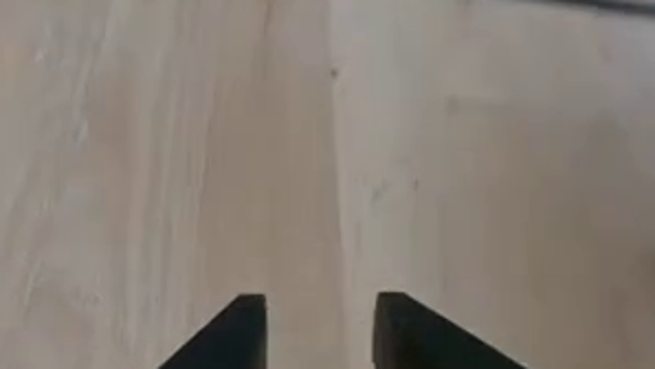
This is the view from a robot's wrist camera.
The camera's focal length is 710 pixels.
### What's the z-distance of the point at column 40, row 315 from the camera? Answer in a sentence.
Relative to the camera, the point at column 40, row 315 sits at a depth of 7.7 inches.

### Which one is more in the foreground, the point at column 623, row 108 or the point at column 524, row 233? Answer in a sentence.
Depth-wise, of the point at column 623, row 108 and the point at column 524, row 233, the nearer is the point at column 524, row 233.

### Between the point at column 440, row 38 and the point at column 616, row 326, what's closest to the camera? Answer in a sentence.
Of the point at column 440, row 38 and the point at column 616, row 326, the shallower in depth is the point at column 616, row 326.

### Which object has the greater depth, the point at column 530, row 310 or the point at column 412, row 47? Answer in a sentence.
When the point at column 530, row 310 and the point at column 412, row 47 are compared by camera distance, the farther is the point at column 412, row 47.

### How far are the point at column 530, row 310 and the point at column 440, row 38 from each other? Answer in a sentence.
In the real scene, the point at column 530, row 310 and the point at column 440, row 38 are separated by 5.6 inches, point to point.

